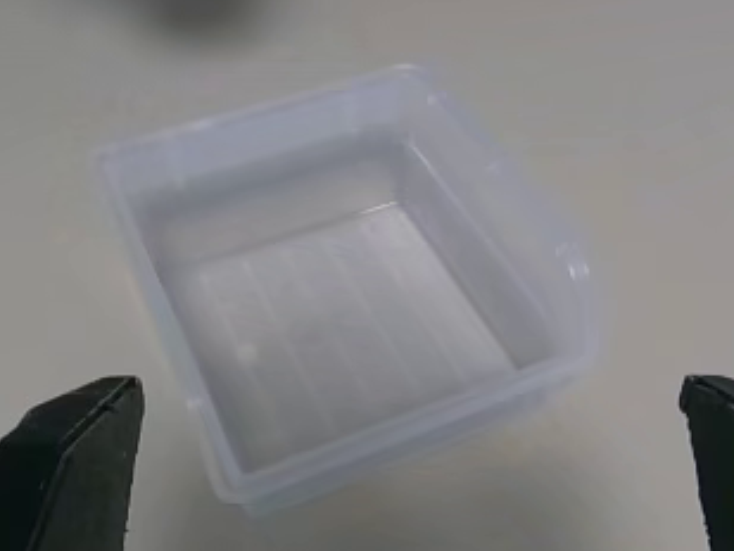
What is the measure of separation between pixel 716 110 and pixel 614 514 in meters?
0.18

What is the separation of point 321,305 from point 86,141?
4.90 inches

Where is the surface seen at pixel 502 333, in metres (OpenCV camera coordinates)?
(0.037, 0.017, 0.262)

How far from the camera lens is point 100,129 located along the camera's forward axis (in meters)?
0.34

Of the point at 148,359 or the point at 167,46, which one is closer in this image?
the point at 148,359

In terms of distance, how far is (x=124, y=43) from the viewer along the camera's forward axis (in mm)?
385

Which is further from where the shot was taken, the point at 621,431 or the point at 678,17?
the point at 678,17

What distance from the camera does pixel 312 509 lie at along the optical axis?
0.23m

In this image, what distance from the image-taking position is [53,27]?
1.304 feet

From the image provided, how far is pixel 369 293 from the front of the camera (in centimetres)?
27.5

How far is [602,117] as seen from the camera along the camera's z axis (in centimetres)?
34.1

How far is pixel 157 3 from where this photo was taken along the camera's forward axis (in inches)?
16.05

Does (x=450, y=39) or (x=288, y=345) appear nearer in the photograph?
(x=288, y=345)

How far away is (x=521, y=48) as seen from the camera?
377mm

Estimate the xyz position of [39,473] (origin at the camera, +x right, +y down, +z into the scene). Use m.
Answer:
(-0.034, 0.020, 0.093)

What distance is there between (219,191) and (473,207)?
7.9 cm

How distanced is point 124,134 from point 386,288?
0.13m

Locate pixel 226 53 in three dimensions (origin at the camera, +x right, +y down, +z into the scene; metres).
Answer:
(-0.056, -0.088, 0.378)

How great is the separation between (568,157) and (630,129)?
0.100 feet

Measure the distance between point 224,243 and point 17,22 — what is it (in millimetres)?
180

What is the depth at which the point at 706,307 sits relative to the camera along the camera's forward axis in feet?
0.90
